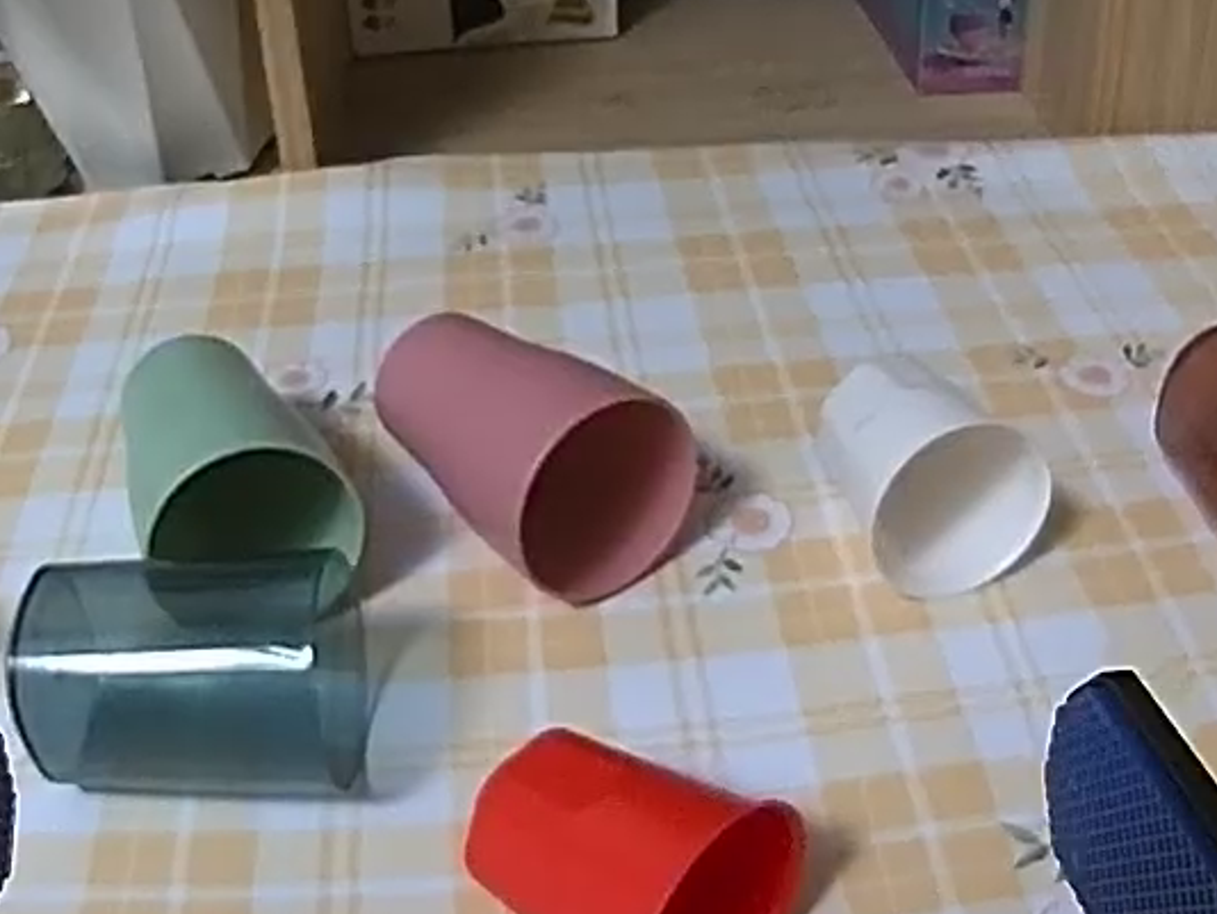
**Question:** If x-coordinates increased from the right edge toward the left edge, would the green cup at (203, 397) have a lower x-coordinate than the white cup at (951, 500)?
**Answer:** No

**Question:** Turn the image a quarter turn counterclockwise. Which of the red cup at (659, 880) or the white cup at (951, 500) would then be further left?
**Answer:** The white cup

**Question:** A mislabeled point sits on the pink cup at (484, 406) although it was supposed to mark the white cup at (951, 500). Is the mistake an offset to the left or right?
**Answer:** Left

**Question:** Of the green cup at (203, 397) or the red cup at (659, 880), which would a left-moving sweep hit last?
**Answer:** The green cup

**Question:** If the red cup at (659, 880) and the pink cup at (484, 406) were towed in a line straight toward the camera, would the red cup at (659, 880) be in front?
**Answer:** Yes

**Question:** For which would a laser rangefinder at the camera measure a longer light flight time: the red cup at (659, 880) or the green cup at (203, 397)?
**Answer:** The green cup

